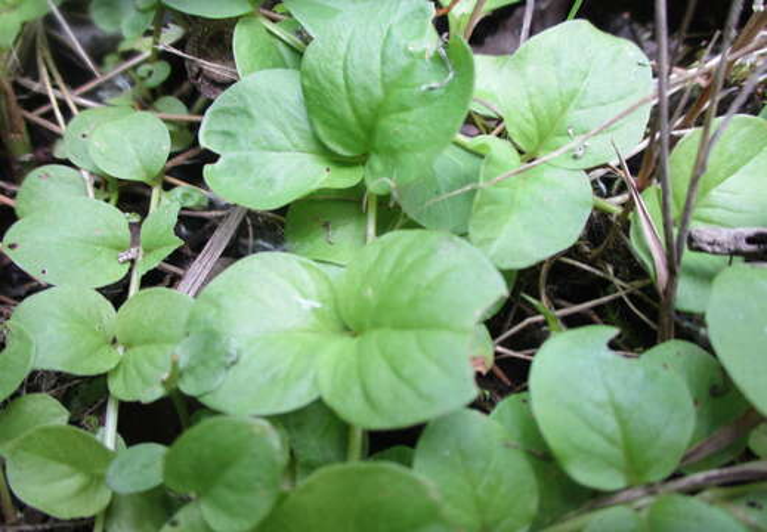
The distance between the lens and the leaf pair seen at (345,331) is 12.0 cm.
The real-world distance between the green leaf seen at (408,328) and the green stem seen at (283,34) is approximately 6.6 cm.
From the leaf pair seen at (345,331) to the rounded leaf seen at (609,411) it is 3.7 cm.
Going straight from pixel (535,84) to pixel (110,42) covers 11.1 cm.
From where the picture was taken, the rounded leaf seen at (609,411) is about 11.0 cm away.
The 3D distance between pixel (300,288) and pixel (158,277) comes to 4.2 cm.
